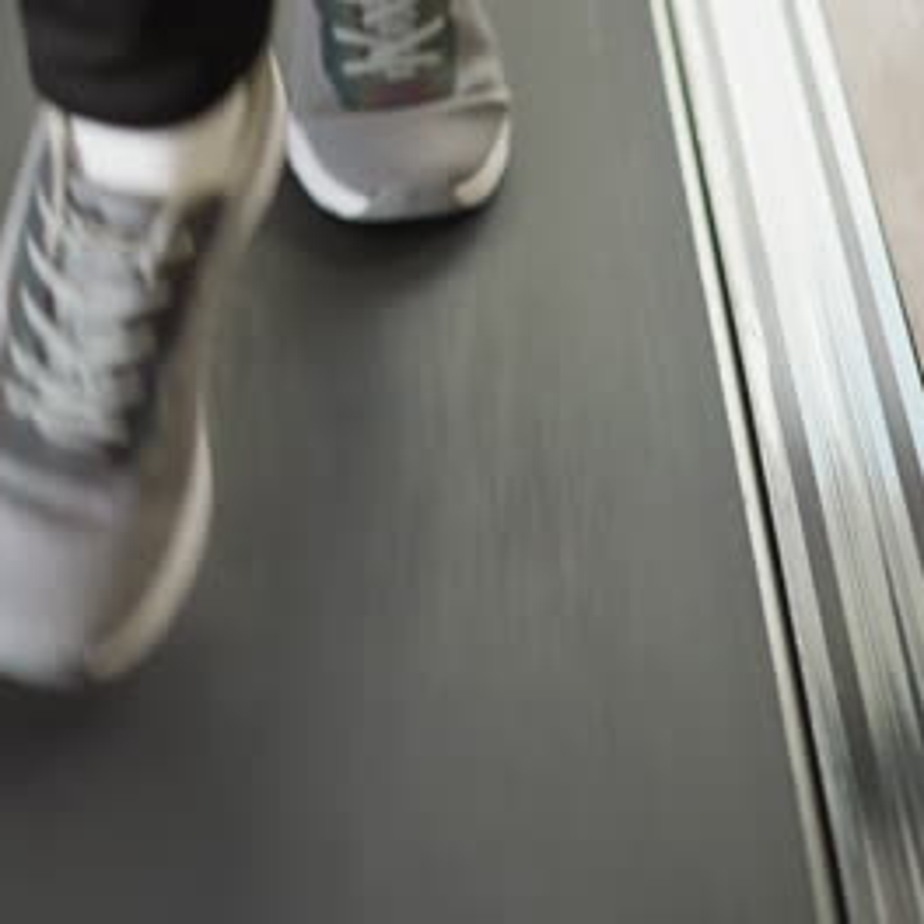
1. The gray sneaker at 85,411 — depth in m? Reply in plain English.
From where the picture was taken, the gray sneaker at 85,411 is about 0.767 metres away.
